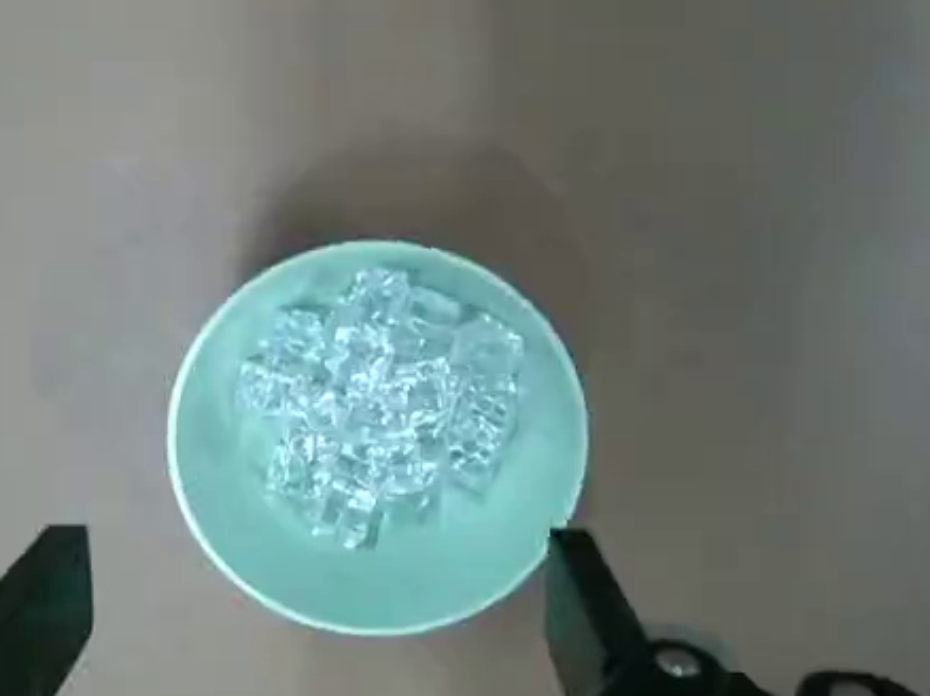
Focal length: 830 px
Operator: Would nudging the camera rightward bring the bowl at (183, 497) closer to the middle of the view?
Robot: no
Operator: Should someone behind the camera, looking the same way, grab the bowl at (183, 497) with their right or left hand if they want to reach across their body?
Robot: right
